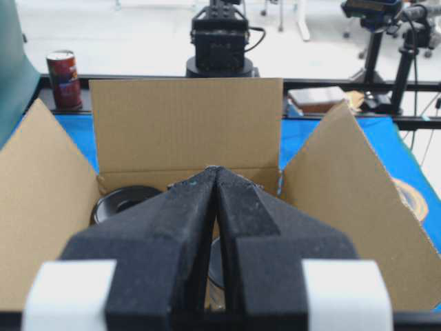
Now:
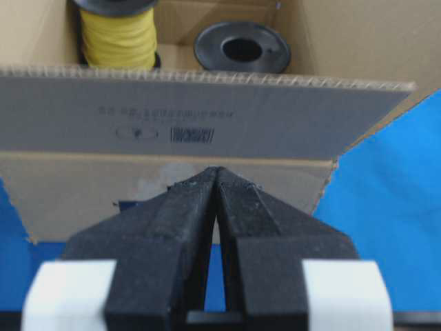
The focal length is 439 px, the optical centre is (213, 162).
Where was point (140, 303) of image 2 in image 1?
on the gripper
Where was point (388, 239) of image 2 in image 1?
out of view
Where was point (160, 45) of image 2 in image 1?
hidden
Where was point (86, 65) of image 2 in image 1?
hidden
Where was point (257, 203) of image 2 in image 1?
on the gripper
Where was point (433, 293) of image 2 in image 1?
out of view
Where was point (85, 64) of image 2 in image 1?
hidden
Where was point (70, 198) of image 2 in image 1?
out of view
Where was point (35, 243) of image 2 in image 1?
out of view
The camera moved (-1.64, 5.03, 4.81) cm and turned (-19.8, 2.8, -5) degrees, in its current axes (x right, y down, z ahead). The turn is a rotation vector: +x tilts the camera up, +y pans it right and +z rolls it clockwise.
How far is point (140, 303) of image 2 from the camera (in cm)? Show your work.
Same point in image 1: it moves with the camera, so can't triangulate
Estimated depth: about 6.3 cm
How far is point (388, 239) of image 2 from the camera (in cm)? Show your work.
Same point in image 1: out of view, so can't triangulate
Estimated depth: about 34.7 cm
